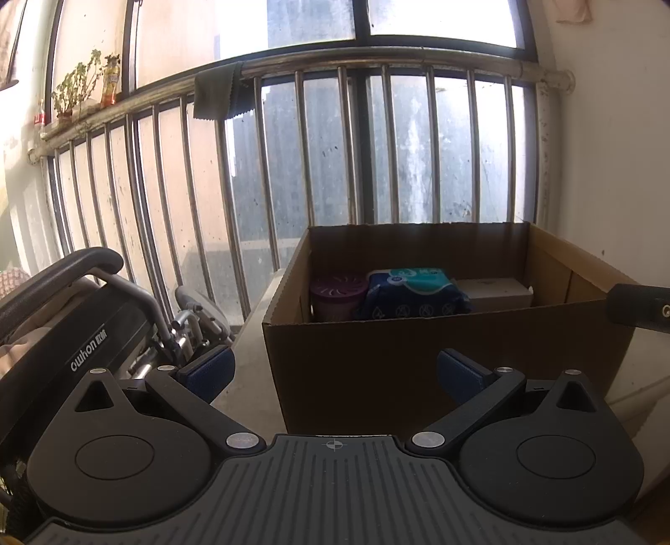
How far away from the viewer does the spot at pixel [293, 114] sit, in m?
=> 0.797 metres from the camera.
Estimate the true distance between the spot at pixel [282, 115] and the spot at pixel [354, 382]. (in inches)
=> It's about 32.5 inches.
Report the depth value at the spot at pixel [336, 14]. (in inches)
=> Around 28.2 inches.
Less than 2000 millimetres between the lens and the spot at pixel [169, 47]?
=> yes
